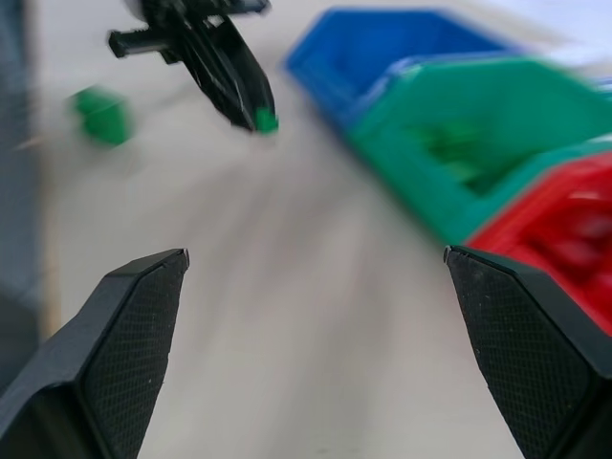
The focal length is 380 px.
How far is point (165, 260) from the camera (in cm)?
8.8
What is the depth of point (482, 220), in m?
0.209
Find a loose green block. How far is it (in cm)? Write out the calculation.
Position in the image: (102, 116)
Opposite edges: (93, 87), (112, 146)
Size in pixels = √((112 − 93)² + (146 − 87)²) = 62 px
Physical size ≈ 4.2 cm
Depth = focal length × physical size / size in pixels = 380 × 4.2 / 62 = 25.7 cm
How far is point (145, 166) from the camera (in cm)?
27.3
